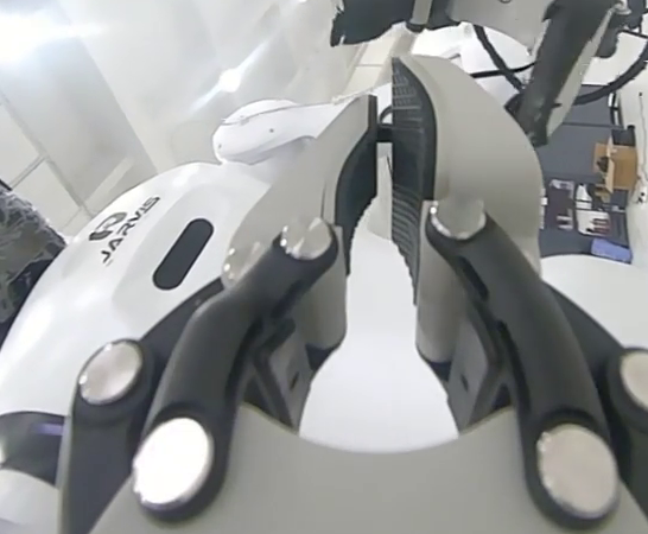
The range from the camera to pixel [119, 354] is 8 cm.
Along the camera's viewing axis, pixel [173, 48] is 477 cm out.
As the crow flies, pixel [119, 354] to pixel [462, 23] is 21 cm.
From the lens, pixel [462, 23] is about 23 cm away.
